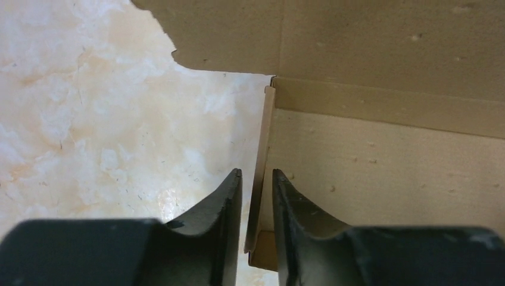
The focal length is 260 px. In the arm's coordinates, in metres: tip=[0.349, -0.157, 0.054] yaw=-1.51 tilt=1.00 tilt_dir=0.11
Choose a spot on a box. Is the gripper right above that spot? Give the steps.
Box: pixel (383, 125)
Going straight down, the gripper lands at: (260, 176)
Error right in the picture ≈ 0.088 m
Error up in the picture ≈ 0.037 m
Picture right, in the arm's axes = (cos(yaw), sin(yaw)) = (cos(-1.51), sin(-1.51)) = (0.061, -0.998)
Picture up, in the arm's axes = (-sin(yaw), cos(yaw)) = (0.998, 0.061)
Move = error right · picture right + error up · picture up = 0.088 · (0.061, -0.998) + 0.037 · (0.998, 0.061) = (0.042, -0.086) m
Target = tip + move = (0.349, -0.157) + (0.042, -0.086) = (0.391, -0.243) m
Distance to move = √(0.042² + (-0.086)²) = 0.096 m
Lined up (within 0.02 m)? 0.096 ≥ 0.02, so no
